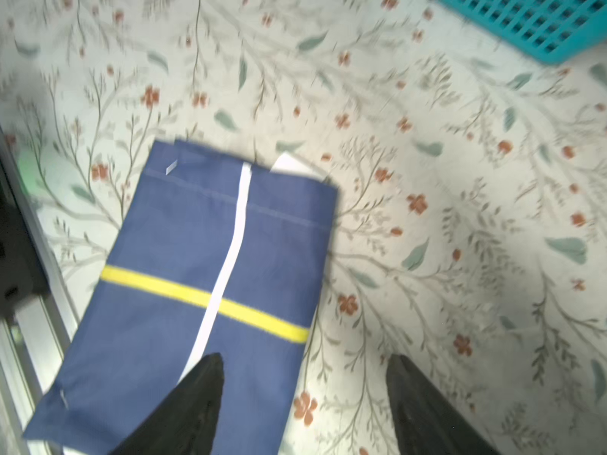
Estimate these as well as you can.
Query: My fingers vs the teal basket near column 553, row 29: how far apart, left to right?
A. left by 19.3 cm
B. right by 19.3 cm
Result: B
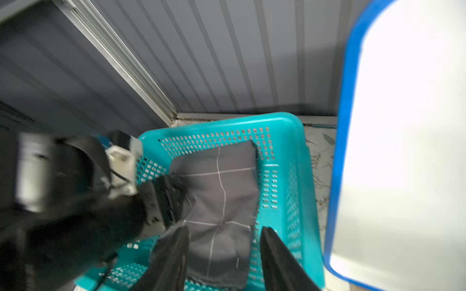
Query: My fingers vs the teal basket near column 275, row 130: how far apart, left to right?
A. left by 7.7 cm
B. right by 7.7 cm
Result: B
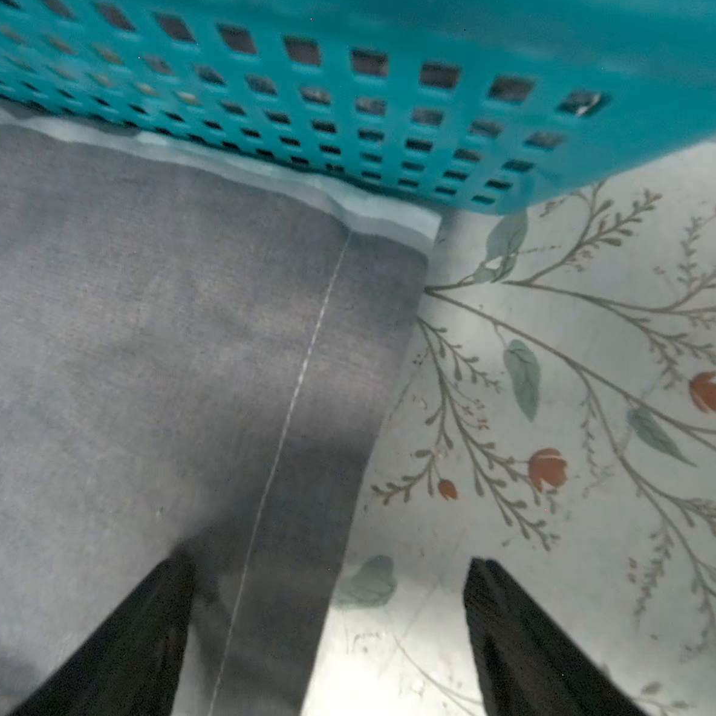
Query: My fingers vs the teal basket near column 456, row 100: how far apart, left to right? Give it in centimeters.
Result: Right by 1.9 cm.
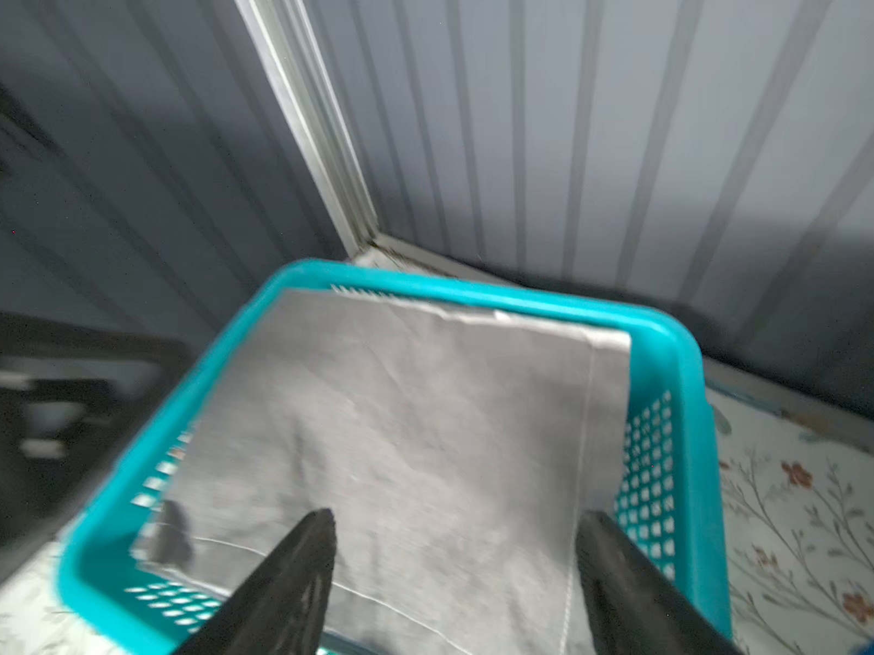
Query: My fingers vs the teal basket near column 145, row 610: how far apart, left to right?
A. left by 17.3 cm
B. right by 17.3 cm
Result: A
